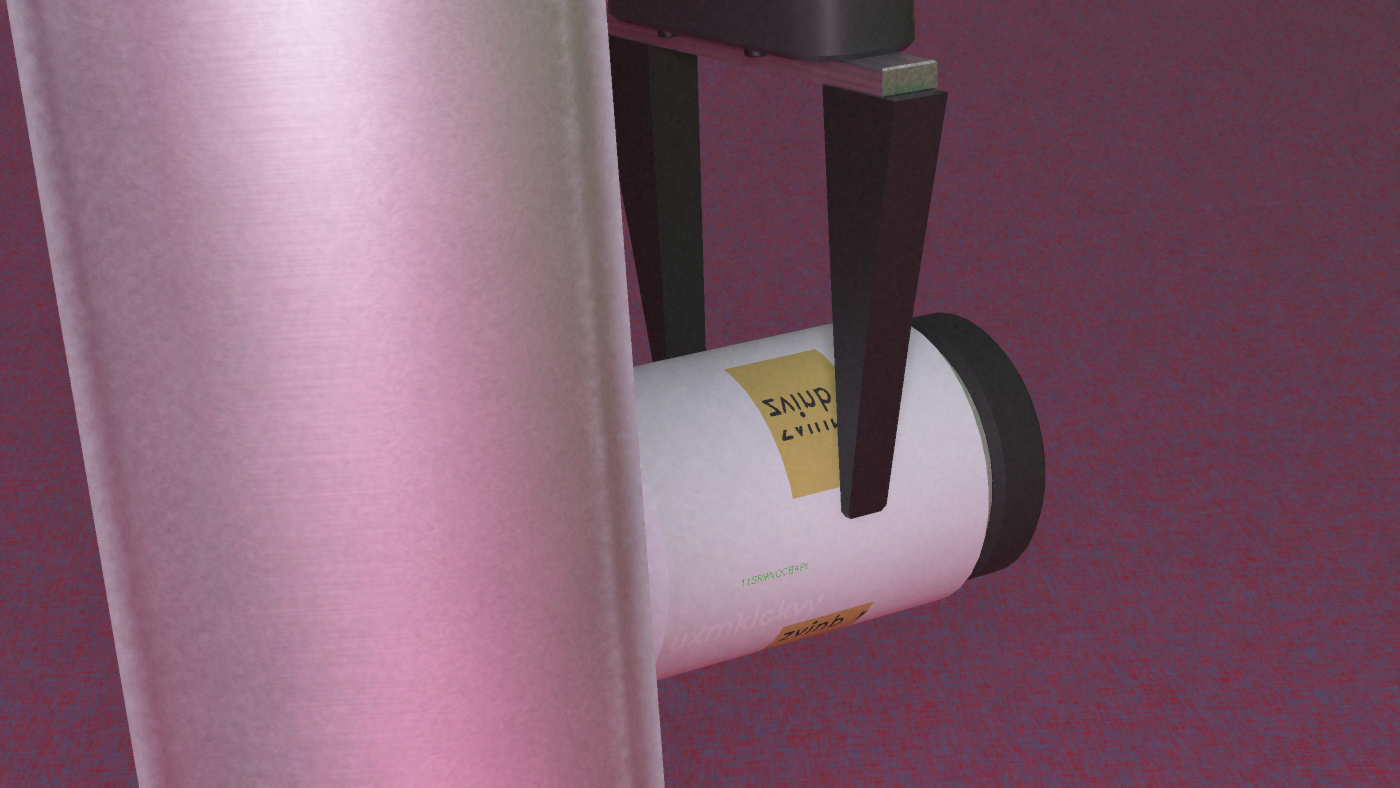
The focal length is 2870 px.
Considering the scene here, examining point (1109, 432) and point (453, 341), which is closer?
point (453, 341)

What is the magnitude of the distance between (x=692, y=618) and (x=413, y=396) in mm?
342

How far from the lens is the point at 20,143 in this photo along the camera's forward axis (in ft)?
9.00

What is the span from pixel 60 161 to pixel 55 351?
1790 millimetres

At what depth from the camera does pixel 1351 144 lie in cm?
251.5

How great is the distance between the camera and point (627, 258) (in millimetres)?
2208

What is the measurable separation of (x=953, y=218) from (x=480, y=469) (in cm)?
204.9

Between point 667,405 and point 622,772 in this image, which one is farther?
point 667,405

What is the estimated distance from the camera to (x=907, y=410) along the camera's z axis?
0.62 m

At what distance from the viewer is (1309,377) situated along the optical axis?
1.83 metres

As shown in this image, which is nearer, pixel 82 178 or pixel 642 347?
pixel 82 178

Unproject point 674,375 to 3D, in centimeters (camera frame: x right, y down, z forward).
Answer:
(-0.5, -0.4, 61.5)

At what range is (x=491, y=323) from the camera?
261 millimetres

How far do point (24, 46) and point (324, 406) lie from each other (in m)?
0.04

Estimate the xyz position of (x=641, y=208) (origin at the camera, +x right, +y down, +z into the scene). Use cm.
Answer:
(-1.3, -4.2, 65.6)

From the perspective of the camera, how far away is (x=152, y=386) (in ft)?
0.86

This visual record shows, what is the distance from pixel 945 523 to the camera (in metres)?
0.63
